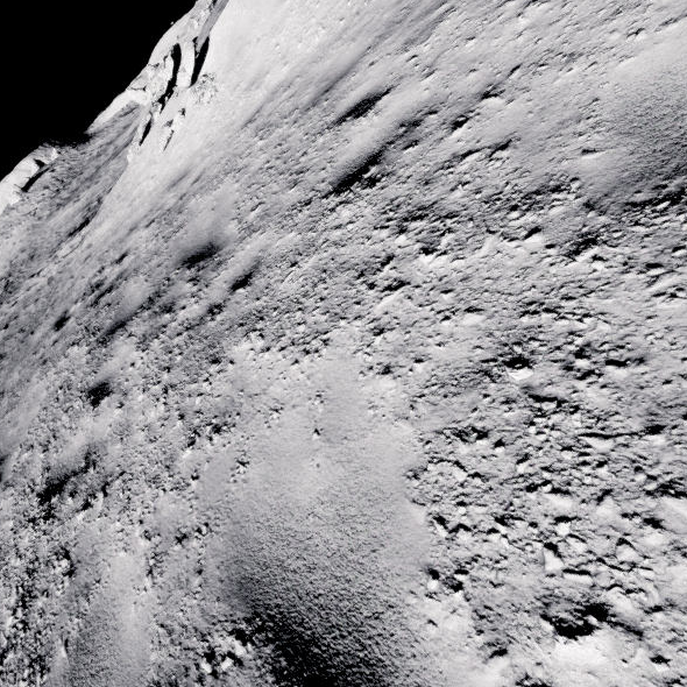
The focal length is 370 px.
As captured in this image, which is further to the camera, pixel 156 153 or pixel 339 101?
pixel 156 153

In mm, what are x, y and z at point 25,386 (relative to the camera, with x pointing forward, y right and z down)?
(6488, -5639, 752)

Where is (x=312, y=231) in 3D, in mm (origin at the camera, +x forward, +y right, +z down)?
(3077, -257, -930)

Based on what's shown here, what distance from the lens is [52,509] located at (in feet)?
11.2

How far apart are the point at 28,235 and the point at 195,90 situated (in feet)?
159

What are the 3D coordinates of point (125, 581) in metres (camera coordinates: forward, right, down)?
(2.34, -1.38, 1.51)

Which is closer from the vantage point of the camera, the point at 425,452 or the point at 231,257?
the point at 425,452

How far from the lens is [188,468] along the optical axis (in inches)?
100

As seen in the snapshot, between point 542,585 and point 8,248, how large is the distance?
64.9 metres

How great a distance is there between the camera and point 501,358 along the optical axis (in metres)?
1.59

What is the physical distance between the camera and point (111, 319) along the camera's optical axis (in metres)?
5.31

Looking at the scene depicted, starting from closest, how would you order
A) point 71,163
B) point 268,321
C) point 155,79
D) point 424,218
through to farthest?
point 424,218 < point 268,321 < point 155,79 < point 71,163

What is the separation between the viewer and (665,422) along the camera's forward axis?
46.2 inches

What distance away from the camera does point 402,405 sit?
69.6 inches

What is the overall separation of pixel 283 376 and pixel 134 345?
2773 millimetres

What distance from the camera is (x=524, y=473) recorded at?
1.33 meters

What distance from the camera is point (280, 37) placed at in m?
6.26

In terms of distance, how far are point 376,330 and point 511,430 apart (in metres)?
0.91

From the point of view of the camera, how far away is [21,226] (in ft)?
169

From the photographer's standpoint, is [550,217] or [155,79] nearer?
[550,217]

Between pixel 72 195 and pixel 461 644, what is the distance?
2067 inches

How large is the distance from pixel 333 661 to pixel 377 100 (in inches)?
159

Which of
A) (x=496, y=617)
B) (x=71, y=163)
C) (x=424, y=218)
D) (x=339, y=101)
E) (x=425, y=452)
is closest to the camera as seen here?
(x=496, y=617)
